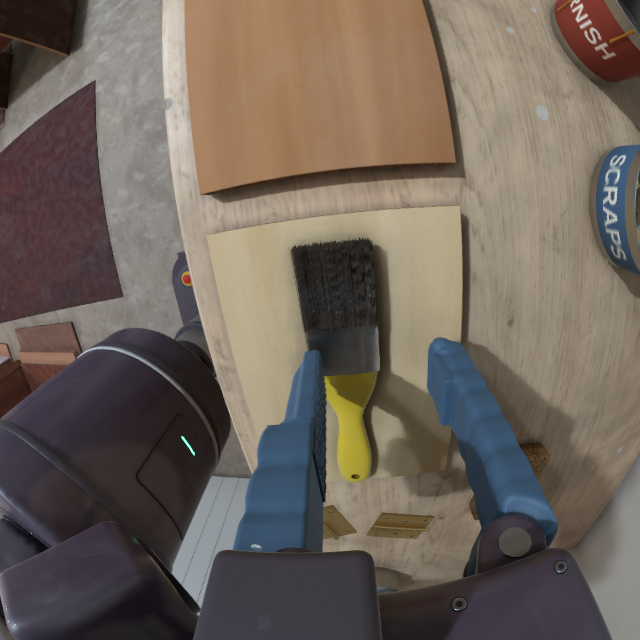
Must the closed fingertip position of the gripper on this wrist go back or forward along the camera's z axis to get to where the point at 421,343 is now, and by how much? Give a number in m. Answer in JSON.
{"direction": "forward", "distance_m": 0.025}

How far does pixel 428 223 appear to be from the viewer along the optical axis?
194 millimetres

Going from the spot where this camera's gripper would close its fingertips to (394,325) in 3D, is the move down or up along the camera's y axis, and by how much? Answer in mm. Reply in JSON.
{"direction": "up", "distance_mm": 31}

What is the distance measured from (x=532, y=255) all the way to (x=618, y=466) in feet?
1.465

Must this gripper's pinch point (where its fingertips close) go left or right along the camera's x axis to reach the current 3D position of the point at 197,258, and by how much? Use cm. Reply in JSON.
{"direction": "left", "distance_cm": 10.1}

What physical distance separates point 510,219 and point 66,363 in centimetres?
198.0

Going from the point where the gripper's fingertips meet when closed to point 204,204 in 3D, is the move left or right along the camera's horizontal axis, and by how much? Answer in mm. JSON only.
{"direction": "left", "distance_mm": 92}

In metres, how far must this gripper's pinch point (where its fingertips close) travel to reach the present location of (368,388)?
0.046

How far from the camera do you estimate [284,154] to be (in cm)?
18.4

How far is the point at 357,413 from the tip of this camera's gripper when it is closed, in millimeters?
59

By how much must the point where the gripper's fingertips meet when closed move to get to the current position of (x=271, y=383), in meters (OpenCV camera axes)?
(-0.042, 0.017, 0.047)

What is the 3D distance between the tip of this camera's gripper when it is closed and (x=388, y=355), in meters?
0.058

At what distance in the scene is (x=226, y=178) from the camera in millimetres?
192

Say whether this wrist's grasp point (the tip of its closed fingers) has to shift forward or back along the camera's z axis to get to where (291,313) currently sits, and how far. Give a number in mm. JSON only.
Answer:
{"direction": "forward", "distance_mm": 23}

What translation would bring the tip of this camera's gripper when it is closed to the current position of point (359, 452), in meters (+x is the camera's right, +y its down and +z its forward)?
(0.032, 0.080, 0.050)

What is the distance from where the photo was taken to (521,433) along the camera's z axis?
0.275 metres

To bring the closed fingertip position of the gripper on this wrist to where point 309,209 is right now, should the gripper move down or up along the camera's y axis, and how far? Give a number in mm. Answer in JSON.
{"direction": "up", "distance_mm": 115}

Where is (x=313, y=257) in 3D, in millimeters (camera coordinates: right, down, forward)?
(-4, -40, 195)

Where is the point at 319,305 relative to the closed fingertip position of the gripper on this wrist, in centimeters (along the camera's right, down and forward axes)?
(-0.3, -4.4, 0.3)

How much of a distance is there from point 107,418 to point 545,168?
0.475 metres
